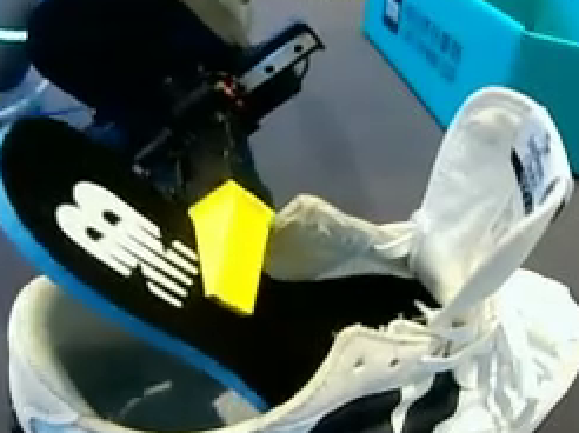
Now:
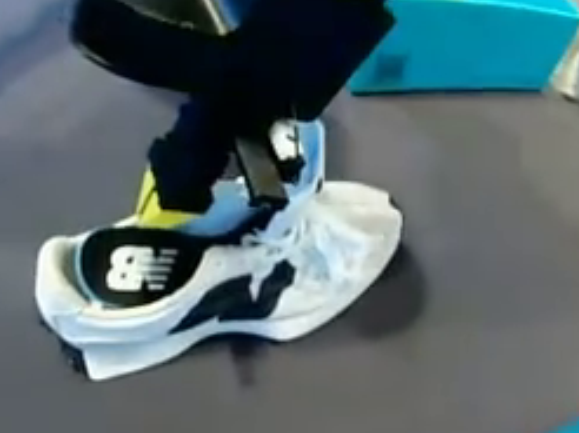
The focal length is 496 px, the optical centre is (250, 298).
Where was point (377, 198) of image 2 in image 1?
[560, 293]
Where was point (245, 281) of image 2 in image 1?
[390, 402]
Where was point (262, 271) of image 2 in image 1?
[416, 387]
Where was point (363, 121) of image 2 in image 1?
hidden
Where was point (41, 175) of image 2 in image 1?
hidden
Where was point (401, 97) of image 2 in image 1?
hidden
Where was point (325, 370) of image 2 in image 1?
out of view
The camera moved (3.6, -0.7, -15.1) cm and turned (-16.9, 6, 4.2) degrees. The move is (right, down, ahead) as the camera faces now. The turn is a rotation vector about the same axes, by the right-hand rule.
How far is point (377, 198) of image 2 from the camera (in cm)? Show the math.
In image 1: (560, 293)
Lens distortion: too large to triangulate
Depth by eye ≈ 39.6 cm
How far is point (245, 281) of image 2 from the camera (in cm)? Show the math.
In image 1: (390, 402)
Lens distortion: small
Corrected for the turn = (390, 402) rotated by (16.9, -6, -4.2) degrees = (335, 245)
Disparity in x = 335 - 245 = 90 px
Pixels from centre = 335 - 250 = 85 px
Depth = (focal length × move right - pixels from centre × move ahead) / disparity = (496 × 3.6 - 85 × (-15.1)) / 90 = (1785.6 - (-1283.5)) / 90 = 3069.1 / 90 = 34.1 cm
